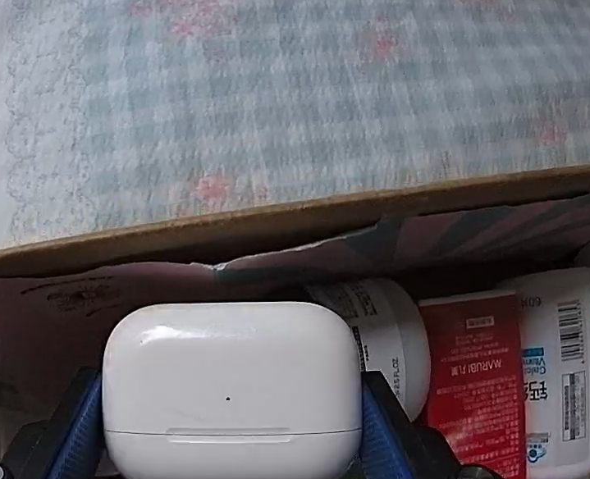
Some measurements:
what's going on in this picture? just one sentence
a gripper with blue pads is holding a white earbud-style case over a cardboard box with white bottles and a red package in it, next to a checked floral cloth.
Estimate the camera's range to the white case near 229,394.
4.0 inches, roughly.
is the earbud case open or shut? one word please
shut
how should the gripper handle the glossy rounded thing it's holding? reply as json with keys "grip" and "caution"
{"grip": "hold it gently but firmly by both sides", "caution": "the surface is smooth and could slip, so move slowly and don't squeeze too hard"}
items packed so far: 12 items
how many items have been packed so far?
12 items
